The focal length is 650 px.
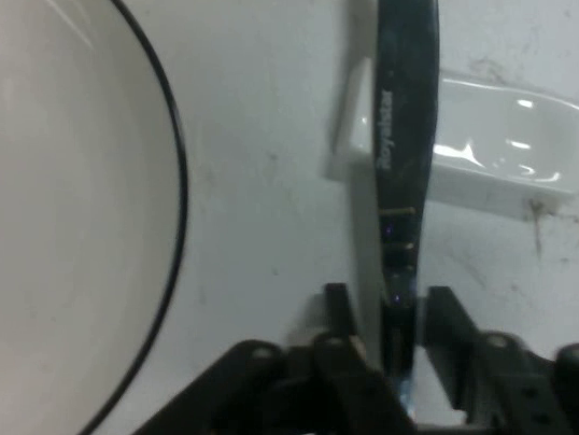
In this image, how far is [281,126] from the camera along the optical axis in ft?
0.67

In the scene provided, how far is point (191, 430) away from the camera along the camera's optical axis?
0.346 feet

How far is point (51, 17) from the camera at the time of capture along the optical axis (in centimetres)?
19.8

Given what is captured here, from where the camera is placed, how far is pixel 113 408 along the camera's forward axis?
19.0cm

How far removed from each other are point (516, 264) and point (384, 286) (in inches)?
1.81

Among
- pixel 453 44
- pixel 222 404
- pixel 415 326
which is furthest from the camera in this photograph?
pixel 453 44

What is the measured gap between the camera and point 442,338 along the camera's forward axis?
0.16 metres

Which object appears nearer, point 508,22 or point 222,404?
point 222,404

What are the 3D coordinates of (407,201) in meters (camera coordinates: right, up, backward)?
(0.033, 0.004, -0.185)

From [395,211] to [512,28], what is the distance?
77 millimetres

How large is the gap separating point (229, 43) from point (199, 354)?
0.318 ft

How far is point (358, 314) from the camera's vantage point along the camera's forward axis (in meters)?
0.20

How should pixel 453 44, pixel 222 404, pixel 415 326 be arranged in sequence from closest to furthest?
pixel 222 404 → pixel 415 326 → pixel 453 44

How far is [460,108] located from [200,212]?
0.08 metres

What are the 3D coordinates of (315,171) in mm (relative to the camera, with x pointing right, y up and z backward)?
(8, 14, -202)

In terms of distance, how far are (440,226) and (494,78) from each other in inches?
2.01

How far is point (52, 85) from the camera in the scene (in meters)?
0.20

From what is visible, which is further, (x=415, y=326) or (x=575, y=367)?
(x=415, y=326)

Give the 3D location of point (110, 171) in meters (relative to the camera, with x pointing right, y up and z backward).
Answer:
(-0.054, 0.014, -0.196)

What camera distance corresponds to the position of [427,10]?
0.18 metres

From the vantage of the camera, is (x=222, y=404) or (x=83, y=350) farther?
(x=83, y=350)

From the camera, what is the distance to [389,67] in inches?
7.27
